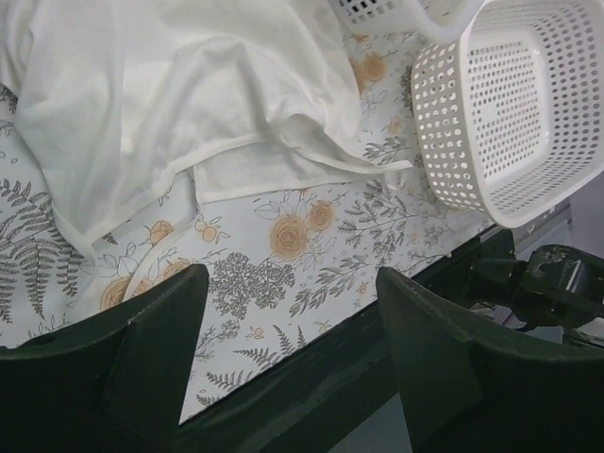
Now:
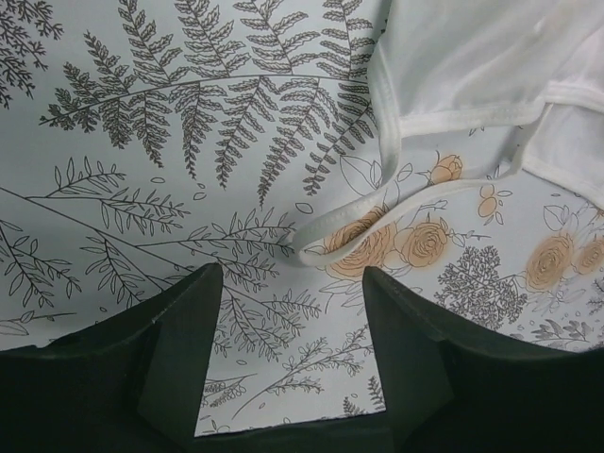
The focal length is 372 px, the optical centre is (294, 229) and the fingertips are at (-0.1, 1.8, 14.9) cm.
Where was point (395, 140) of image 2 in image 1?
[87, 248]
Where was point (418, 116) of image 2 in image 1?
[94, 228]
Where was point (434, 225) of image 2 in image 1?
[177, 264]
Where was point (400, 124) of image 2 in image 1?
[84, 239]
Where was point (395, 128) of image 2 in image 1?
[83, 242]
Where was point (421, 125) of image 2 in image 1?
[99, 231]
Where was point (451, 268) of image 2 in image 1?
[212, 280]
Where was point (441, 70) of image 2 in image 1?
[84, 201]
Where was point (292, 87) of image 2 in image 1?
[18, 249]
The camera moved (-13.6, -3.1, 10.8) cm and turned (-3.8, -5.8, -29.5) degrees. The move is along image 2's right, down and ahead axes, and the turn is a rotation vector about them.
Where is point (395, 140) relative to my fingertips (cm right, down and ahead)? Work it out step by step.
Match in image 1: (87, 248)
Lens distortion: small
Corrected for the turn = (87, 248) rotated by (3.8, 5.8, 29.5) degrees = (154, 133)
Disparity in x = 154 - 395 = -241 px
Pixels from centre = 154 - 294 = -140 px
Depth = (focal length * move right - pixels from centre * move ahead) / disparity = (372 * (-13.6) - (-140) * 10.8) / (-241) = (-5059.2 - (-1512)) / (-241) = -3547.2 / (-241) = 14.7 cm
Right of the camera = (x - centre x) * depth / focal length = (395 - 294) * 14.7 / 372 = 4.0 cm
Down from the camera = (y - centre y) * depth / focal length = (140 - 229) * 14.7 / 372 = -3.5 cm
Offset = (right, down, depth) - fingertips = (4.0, -3.5, 14.7) - (-0.1, 1.8, 14.9) = (4.1, -5.3, -0.2) cm
Is that point where the fingertips would close? no
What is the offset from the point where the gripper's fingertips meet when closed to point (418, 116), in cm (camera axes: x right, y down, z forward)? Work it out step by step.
Match in image 1: (94, 228)
Lens distortion: small
Corrected for the turn = (94, 228) rotated by (3.8, 5.8, 29.5) degrees = (168, 119)
Disparity in x = 168 - 418 = -250 px
Pixels from centre = 168 - 294 = -126 px
Depth = (focal length * move right - pixels from centre * move ahead) / disparity = (372 * (-13.6) - (-126) * 10.8) / (-250) = (-5059.2 - (-1360.8)) / (-250) = -3698.4 / (-250) = 14.8 cm
Right of the camera = (x - centre x) * depth / focal length = (418 - 294) * 14.8 / 372 = 4.9 cm
Down from the camera = (y - centre y) * depth / focal length = (116 - 229) * 14.8 / 372 = -4.5 cm
Offset = (right, down, depth) - fingertips = (4.9, -4.5, 14.8) - (-0.1, 1.8, 14.9) = (5.0, -6.3, -0.1) cm
Is that point where the fingertips would close? no
